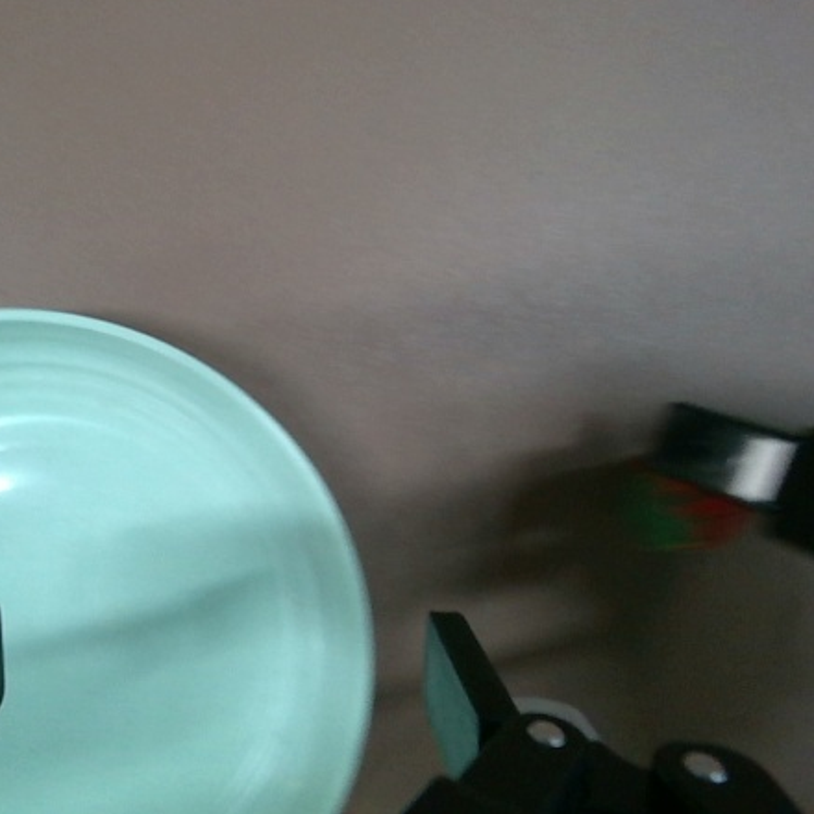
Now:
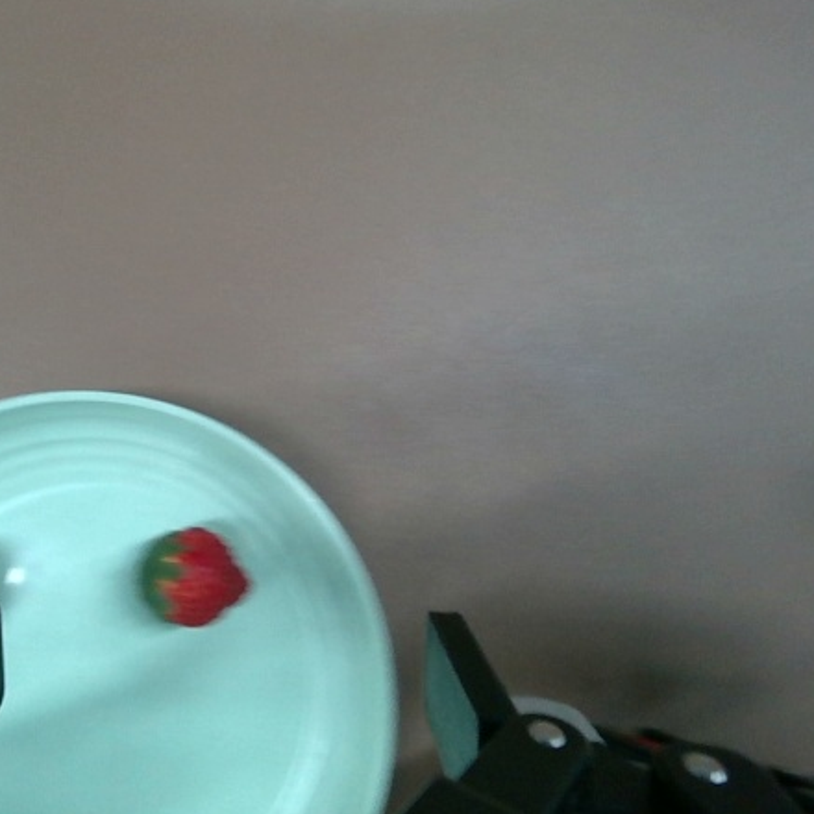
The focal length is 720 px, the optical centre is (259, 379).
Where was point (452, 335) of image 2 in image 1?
[489, 284]
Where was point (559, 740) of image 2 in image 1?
on the gripper
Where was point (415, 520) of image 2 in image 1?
[420, 491]
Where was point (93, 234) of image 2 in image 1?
[81, 123]
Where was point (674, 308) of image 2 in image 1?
[751, 276]
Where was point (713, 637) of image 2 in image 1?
[734, 649]
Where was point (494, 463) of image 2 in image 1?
[518, 435]
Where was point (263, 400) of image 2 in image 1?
[262, 338]
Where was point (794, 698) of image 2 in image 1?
[813, 722]
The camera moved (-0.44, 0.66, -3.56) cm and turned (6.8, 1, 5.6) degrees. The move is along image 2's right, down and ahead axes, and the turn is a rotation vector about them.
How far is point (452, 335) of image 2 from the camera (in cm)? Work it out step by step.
In image 1: (489, 284)
Lens distortion: small
Corrected for the turn = (489, 284) rotated by (-6.8, -1, -5.6) degrees = (467, 349)
Shift in x = 467 - 452 = 15 px
Pixels from centre = 467 - 259 = 208 px
Depth = (focal length * move right - pixels from centre * move ahead) / shift = (720 * (-0.44) - 208 * (-3.56)) / 15 = (-316.8 - (-740.48)) / 15 = 423.68 / 15 = 28.2 cm
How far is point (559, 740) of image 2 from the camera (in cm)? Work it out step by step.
In image 1: it moves with the camera, so can't triangulate
Depth ~ 10.2 cm
